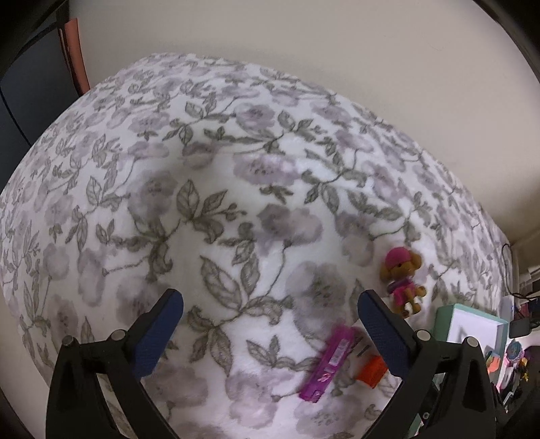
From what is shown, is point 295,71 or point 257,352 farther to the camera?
point 295,71

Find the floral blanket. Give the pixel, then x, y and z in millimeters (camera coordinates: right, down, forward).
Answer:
(236,202), at (-35, -31, 215)

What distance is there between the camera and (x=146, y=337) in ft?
0.222

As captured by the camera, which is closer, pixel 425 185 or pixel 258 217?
pixel 258 217

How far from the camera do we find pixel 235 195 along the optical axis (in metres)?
0.218

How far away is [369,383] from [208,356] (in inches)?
6.00

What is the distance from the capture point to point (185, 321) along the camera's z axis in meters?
0.162

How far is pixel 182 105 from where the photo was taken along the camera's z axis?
0.274 metres

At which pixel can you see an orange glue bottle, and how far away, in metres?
[371,369], 0.150 metres

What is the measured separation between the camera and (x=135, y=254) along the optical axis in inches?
6.96

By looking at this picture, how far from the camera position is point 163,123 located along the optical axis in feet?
0.829

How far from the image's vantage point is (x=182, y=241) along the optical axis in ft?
0.623

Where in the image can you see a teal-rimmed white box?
(473, 326)

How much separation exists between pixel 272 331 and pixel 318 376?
0.061 metres

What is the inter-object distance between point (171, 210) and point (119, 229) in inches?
2.57

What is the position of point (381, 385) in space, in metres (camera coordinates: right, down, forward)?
(0.123, 0.167, 0.155)

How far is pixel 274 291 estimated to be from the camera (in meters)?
0.185

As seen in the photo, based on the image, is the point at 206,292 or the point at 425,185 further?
the point at 425,185

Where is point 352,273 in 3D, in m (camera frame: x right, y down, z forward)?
(0.086, 0.042, 0.202)

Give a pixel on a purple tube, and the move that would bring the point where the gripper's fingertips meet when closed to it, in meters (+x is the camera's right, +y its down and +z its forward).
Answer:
[329, 363], offset (0.054, 0.083, 0.023)

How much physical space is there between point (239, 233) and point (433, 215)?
292 millimetres
